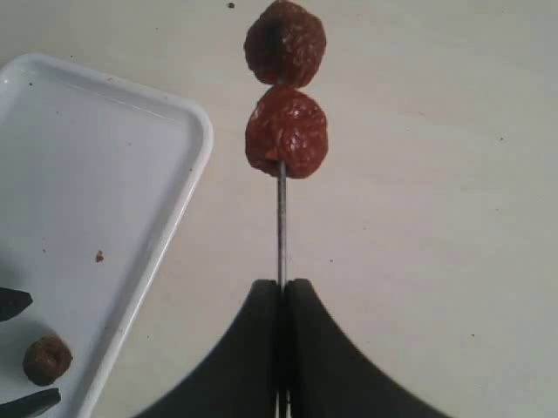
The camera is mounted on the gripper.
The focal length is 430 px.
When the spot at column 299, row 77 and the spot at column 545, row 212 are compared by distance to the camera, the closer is the spot at column 299, row 77.
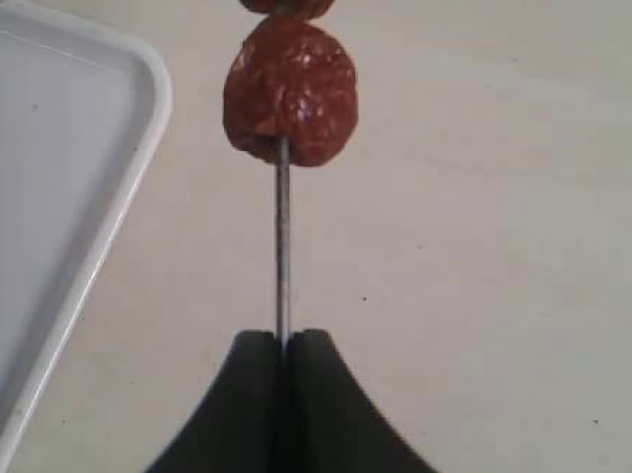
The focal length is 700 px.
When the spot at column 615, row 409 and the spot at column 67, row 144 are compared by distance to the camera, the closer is the spot at column 615, row 409.
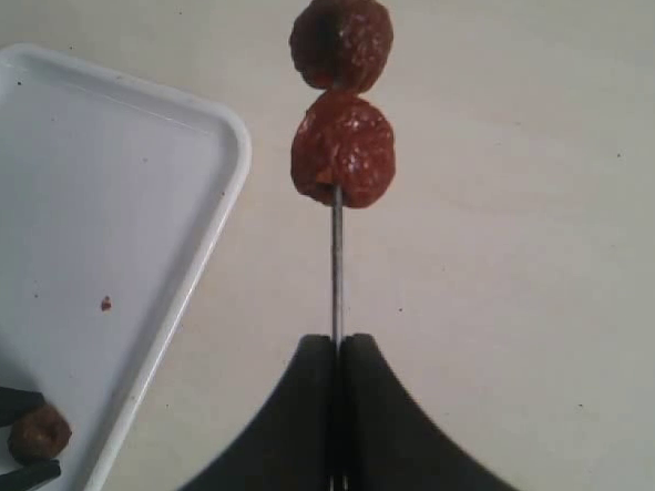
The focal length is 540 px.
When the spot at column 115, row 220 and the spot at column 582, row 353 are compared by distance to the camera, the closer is the spot at column 582, row 353.
